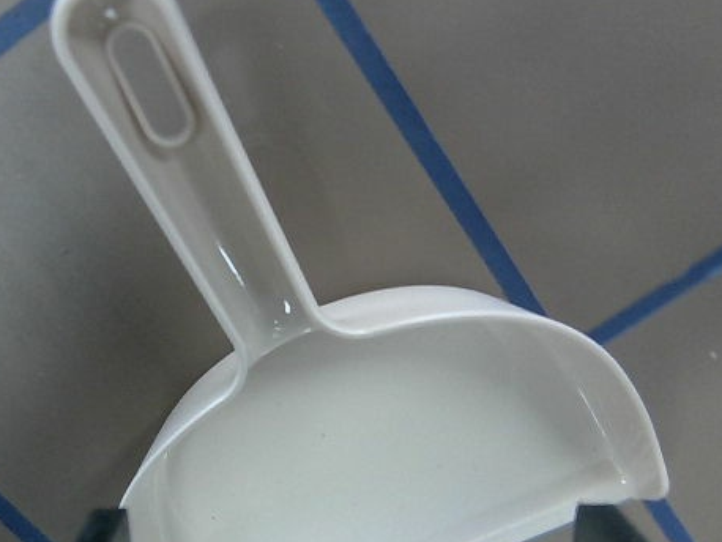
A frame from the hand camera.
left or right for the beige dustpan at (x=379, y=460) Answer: Right, as far as I can tell.
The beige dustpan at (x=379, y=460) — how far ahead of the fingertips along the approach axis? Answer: Close to 0.163 meters.
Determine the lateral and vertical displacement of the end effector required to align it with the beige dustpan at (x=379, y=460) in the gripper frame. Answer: You'd move 0.021 meters right and 0.054 meters down.
